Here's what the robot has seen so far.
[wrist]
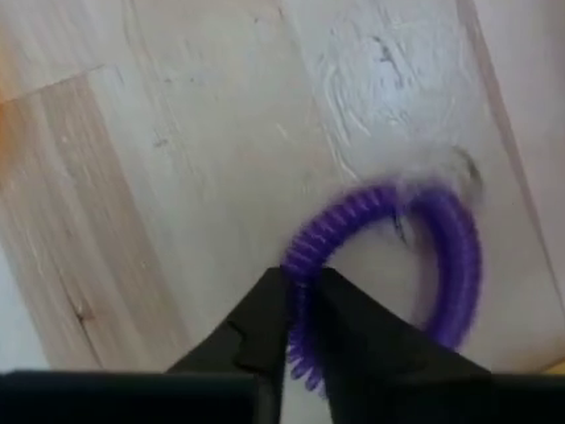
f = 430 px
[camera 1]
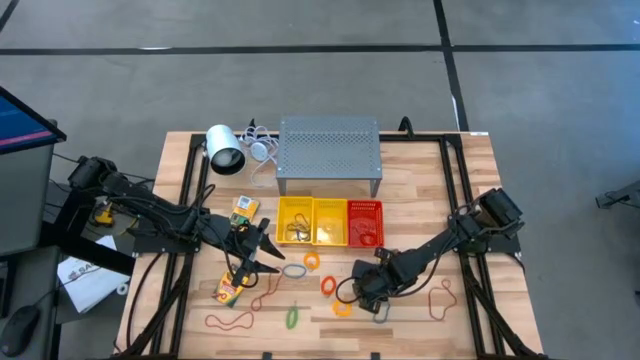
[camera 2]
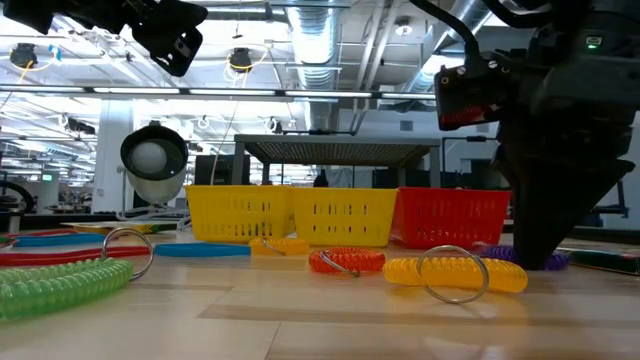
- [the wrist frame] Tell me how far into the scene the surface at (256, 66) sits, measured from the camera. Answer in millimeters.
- 100 mm
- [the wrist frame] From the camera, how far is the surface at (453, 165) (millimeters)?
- 102 mm
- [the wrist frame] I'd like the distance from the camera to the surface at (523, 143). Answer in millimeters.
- 102 mm
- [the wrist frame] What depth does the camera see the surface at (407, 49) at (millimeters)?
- 99 mm
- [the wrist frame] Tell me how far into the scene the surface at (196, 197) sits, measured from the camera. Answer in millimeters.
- 103 mm
